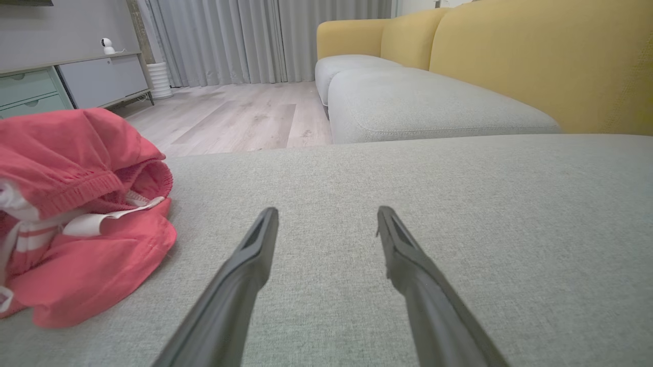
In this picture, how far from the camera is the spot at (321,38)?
about 2.558 meters

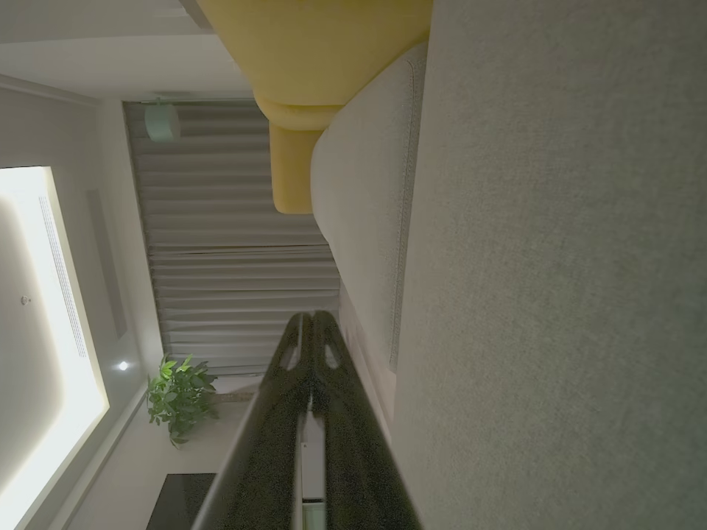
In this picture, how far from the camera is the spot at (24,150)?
about 2.279 meters

